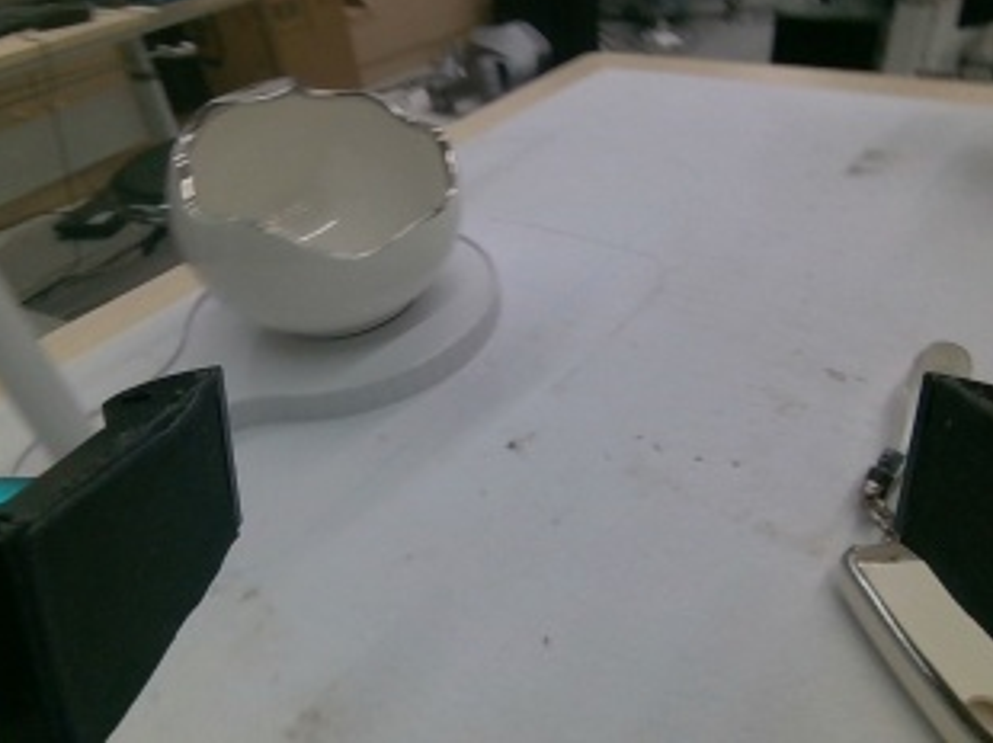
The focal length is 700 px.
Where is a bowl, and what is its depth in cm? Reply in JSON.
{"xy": [312, 206], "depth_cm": 38.2}
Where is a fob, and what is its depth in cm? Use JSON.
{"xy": [940, 664], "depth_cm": 19.3}
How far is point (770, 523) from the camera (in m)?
0.25
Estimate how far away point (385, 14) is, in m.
2.71
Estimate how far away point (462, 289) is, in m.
0.37
